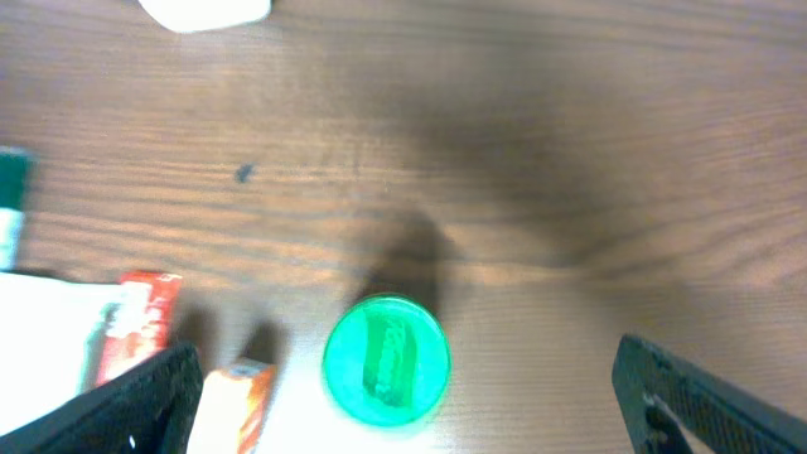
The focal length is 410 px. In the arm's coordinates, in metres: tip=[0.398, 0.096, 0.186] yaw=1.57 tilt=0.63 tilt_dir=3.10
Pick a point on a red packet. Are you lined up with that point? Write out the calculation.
Red packet: at (141, 317)
Spot straight below the gripper: (393, 339)
Offset right in the image ≈ -0.170 m
Offset up in the image ≈ 0.008 m
Image right, in the arm's axes = (cos(yaw), sin(yaw)) = (cos(1.57), sin(1.57)) = (0.001, 1.000)
Image up, in the arm's axes = (-sin(yaw), cos(yaw)) = (-1.000, 0.001)
Move = offset right × image right + offset up × image up = -0.170 × (0.001, 1.000) + 0.008 × (-1.000, 0.001) = (-0.008, -0.170) m
New position = tip + move = (0.398, 0.096) + (-0.008, -0.170) = (0.390, -0.074) m
Distance to move = √((-0.008)² + (-0.170)²) = 0.170 m
Lined up (within 0.02 m)? 0.170 ≥ 0.02, so no
